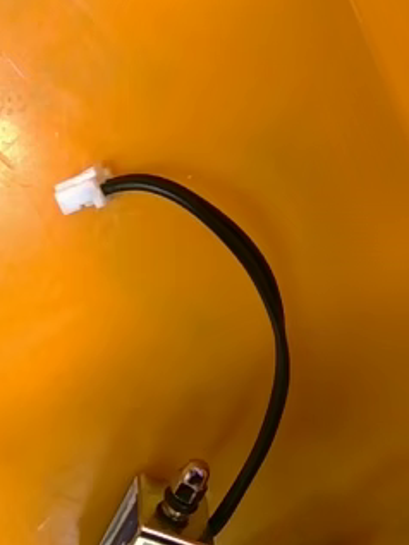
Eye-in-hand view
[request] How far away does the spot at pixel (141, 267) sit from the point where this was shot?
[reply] 111mm
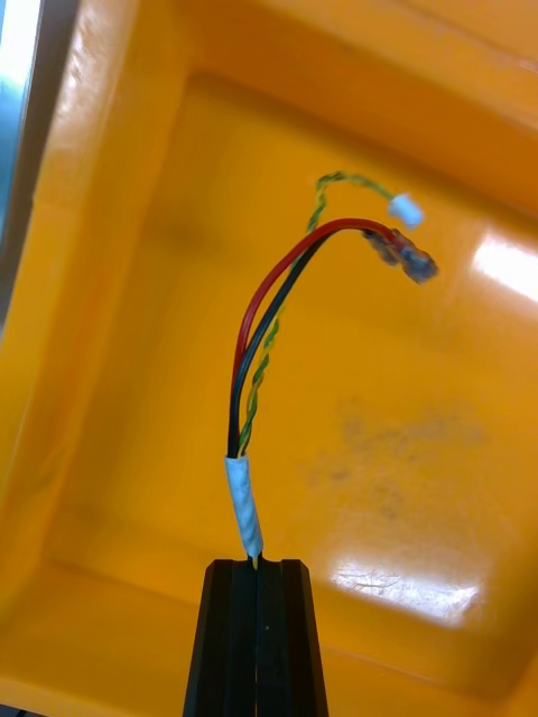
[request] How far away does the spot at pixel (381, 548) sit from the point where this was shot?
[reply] 248mm
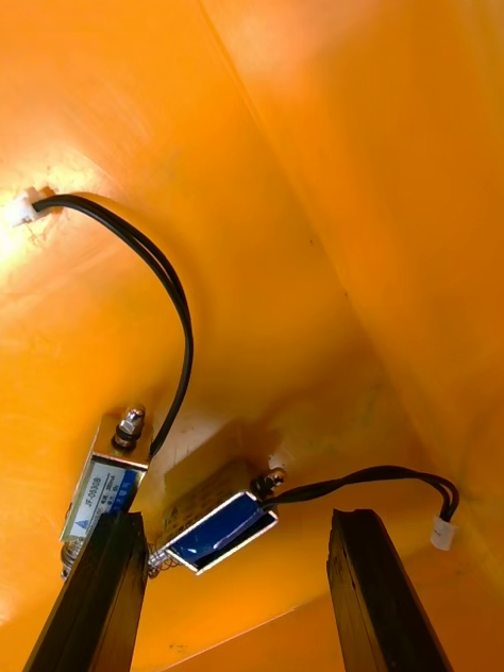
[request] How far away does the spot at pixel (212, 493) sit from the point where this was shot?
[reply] 113mm
